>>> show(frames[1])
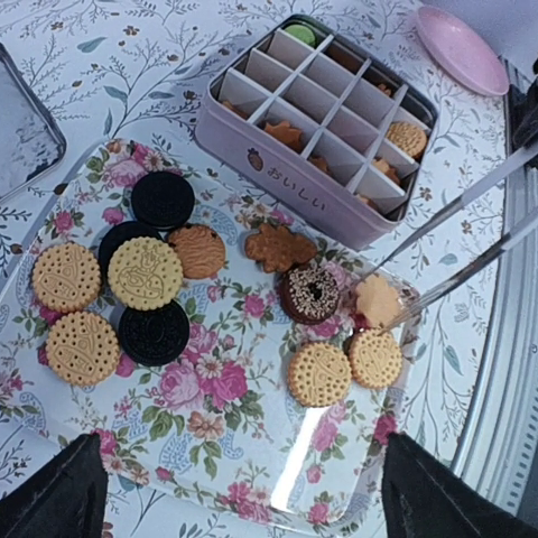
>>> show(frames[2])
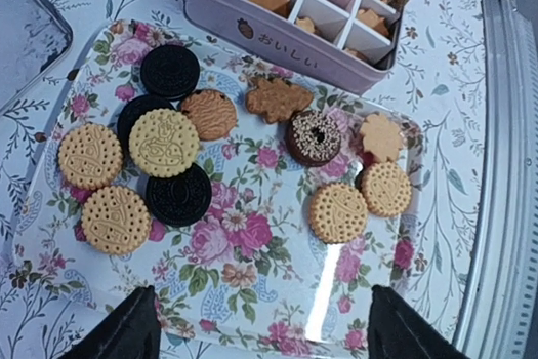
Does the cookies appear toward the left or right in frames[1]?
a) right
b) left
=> b) left
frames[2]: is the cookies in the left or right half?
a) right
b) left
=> b) left
